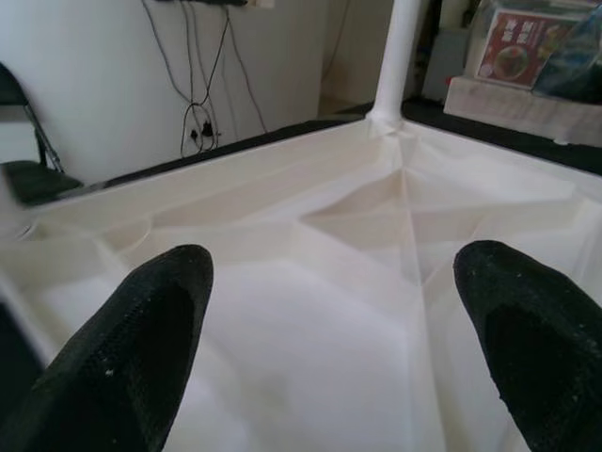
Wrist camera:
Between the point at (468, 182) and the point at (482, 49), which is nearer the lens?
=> The point at (468, 182)
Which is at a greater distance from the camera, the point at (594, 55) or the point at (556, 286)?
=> The point at (594, 55)
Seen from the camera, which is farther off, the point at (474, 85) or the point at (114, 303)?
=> The point at (474, 85)
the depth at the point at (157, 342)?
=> Approx. 0.07 m
